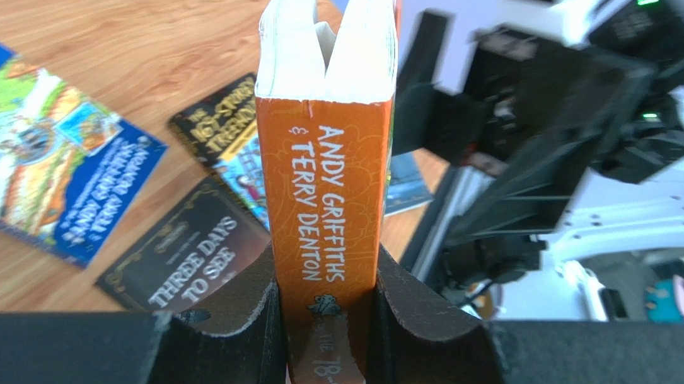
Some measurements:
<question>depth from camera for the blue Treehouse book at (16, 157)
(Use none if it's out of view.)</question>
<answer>It's about 0.31 metres away.</answer>
